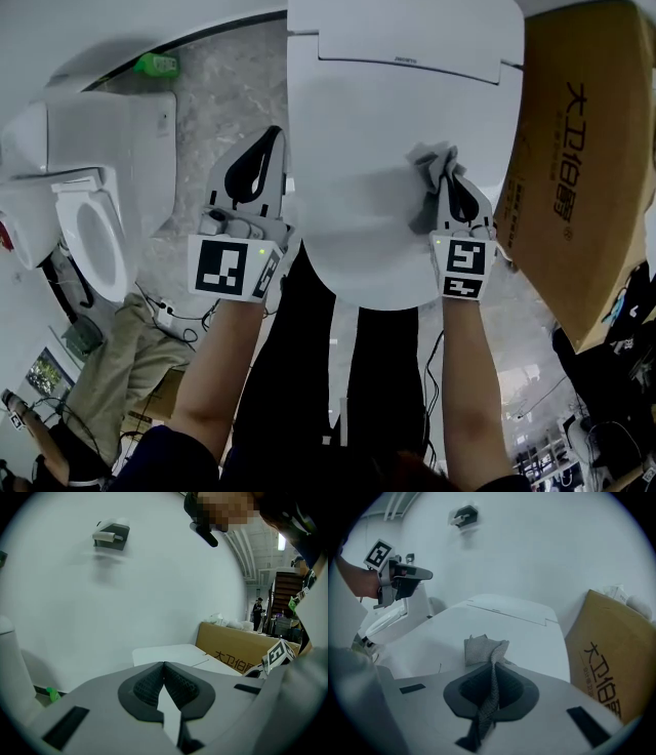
The distance from the camera to the wall near (127,594) comes out to 15.6 inches.
In this image, the depth of pixel (226,597) is roughly 37.0 inches.
Judging by eye, pixel (123,605) is 15.6 inches from the camera.
